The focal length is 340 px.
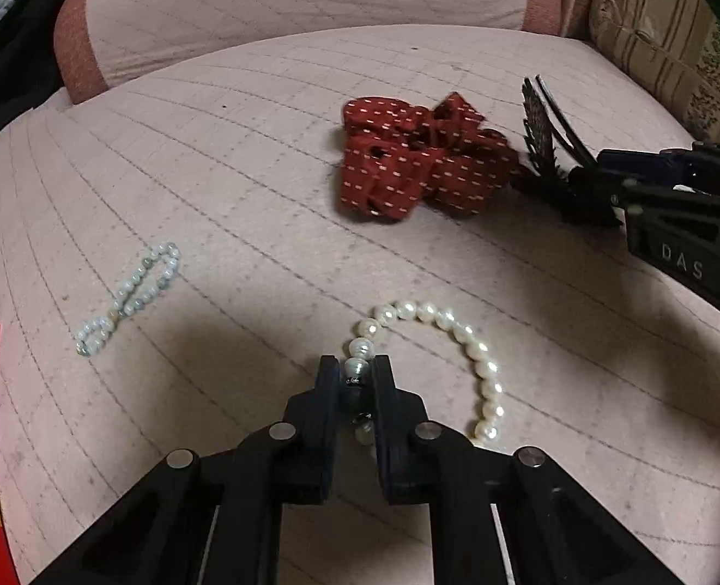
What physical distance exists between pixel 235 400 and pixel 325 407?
0.181ft

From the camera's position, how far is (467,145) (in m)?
0.152

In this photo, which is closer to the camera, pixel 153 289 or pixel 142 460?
pixel 142 460

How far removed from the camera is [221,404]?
0.122 meters

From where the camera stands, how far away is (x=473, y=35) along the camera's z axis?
305mm

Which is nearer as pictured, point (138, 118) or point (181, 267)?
point (181, 267)

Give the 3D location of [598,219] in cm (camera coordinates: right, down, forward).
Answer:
(14.3, -4.2, 16.1)

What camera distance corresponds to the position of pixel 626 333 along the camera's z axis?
0.431ft

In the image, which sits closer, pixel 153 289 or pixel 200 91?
pixel 153 289

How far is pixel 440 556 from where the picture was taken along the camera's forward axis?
4.3 cm

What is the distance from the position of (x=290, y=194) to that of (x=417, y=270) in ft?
0.258

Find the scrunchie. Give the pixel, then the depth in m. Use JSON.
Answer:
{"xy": [413, 160], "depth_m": 0.145}

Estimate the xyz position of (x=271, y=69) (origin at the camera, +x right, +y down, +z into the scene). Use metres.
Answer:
(-0.079, -0.198, 0.244)

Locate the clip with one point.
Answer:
(541, 144)

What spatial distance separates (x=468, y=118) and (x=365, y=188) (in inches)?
2.94

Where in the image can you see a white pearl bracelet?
(470, 346)

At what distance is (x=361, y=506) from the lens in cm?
10.4

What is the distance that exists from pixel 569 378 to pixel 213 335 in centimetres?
15.7

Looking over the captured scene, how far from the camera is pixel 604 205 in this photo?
5.84 inches

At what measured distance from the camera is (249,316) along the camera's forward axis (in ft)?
0.459
